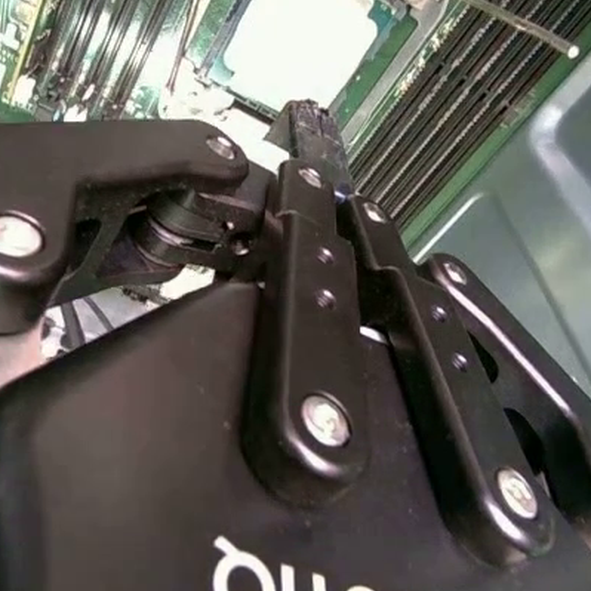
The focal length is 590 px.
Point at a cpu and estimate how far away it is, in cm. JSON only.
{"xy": [302, 28], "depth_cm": 19.6}
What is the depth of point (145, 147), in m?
0.105
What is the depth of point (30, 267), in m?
0.071
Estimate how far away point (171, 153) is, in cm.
10.8
